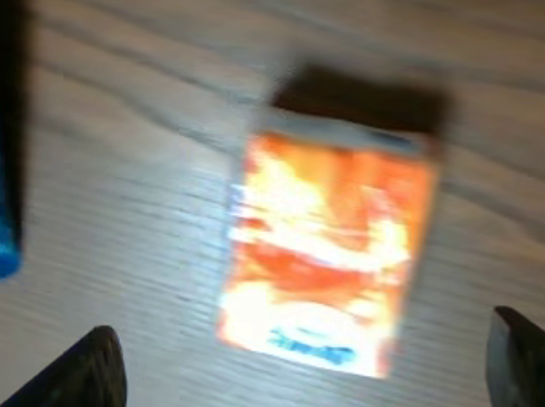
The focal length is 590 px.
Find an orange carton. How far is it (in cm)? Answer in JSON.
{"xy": [334, 201], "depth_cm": 15.9}
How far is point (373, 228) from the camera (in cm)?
16.0
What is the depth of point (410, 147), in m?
0.16
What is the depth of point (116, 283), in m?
0.22
